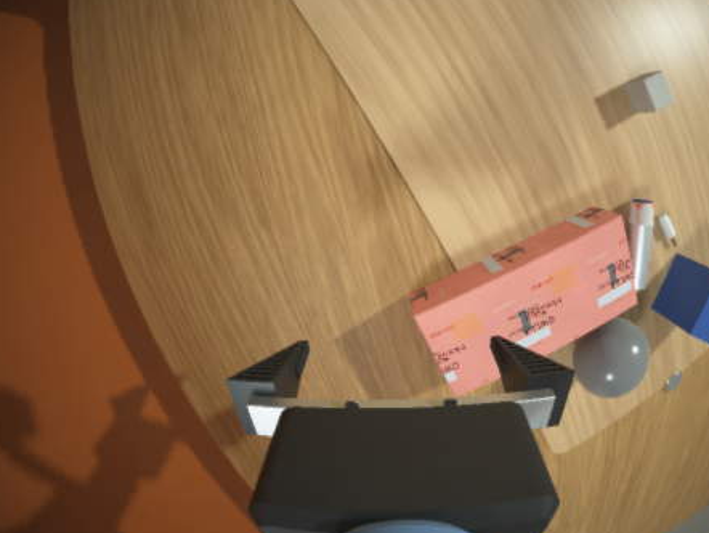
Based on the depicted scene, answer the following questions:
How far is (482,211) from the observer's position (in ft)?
0.759

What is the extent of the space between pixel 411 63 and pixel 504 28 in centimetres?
7.2

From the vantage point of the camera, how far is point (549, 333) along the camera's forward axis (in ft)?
0.706

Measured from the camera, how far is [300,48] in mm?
207

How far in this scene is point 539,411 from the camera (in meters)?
0.114

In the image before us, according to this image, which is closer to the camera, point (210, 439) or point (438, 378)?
point (438, 378)

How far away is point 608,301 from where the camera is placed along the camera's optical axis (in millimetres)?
206

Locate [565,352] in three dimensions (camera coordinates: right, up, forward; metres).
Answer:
(0.176, -0.074, 0.262)

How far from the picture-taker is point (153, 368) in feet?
1.264

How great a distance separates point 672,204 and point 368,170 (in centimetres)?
25.8

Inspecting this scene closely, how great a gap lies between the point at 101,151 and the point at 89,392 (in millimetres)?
224

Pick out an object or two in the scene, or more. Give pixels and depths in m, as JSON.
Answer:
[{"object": "coin", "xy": [674, 381], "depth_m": 0.267}, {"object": "block", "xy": [648, 92], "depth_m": 0.170}, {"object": "ball", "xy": [611, 358], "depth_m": 0.201}, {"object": "box", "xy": [528, 296], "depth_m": 0.208}, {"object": "battery", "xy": [640, 238], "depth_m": 0.209}]

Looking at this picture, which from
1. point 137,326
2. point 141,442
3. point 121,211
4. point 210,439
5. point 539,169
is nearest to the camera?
point 539,169

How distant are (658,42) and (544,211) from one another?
18.7 cm

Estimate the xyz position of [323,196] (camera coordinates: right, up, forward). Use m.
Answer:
(-0.021, 0.046, 0.237)

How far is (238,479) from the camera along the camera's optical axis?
46.3 cm

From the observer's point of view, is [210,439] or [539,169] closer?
[539,169]

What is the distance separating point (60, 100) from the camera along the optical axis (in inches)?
11.42
